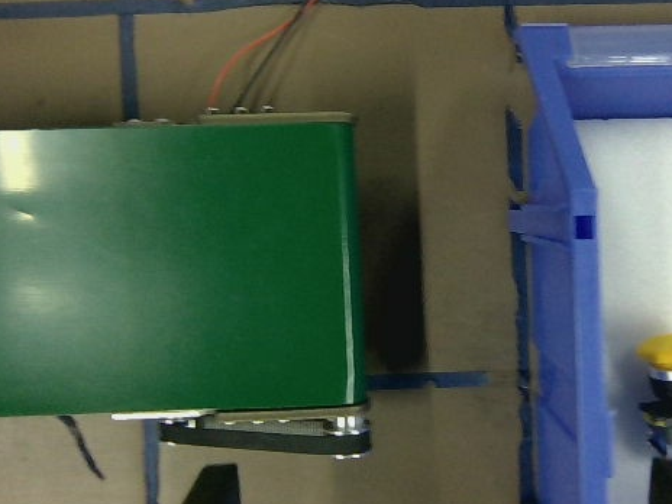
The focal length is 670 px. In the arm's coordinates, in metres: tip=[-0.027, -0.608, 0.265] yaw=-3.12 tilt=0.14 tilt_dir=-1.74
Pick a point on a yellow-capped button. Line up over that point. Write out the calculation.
Yellow-capped button: pixel (669, 351)
Spot straight below the gripper: (401, 337)
Gap right in the picture: about 0.151 m
Gap up in the picture: about -0.006 m
Picture right, in the arm's axes = (cos(yaw), sin(yaw)) = (cos(-3.12), sin(-3.12)) = (-1.000, -0.022)
Picture up, in the arm's axes = (-sin(yaw), cos(yaw)) = (0.022, -1.000)
Move = gap right * picture right + gap up * picture up = 0.151 * (-1.000, -0.022) + (-0.006) * (0.022, -1.000) = (-0.151, 0.003) m
New position = tip + move = (-0.027, -0.608) + (-0.151, 0.003) = (-0.178, -0.605) m
Distance to move = sqrt((-0.151)^2 + 0.003^2) = 0.151 m
Lined up before moving (within 0.02 m)? 0.151 >= 0.02, so no
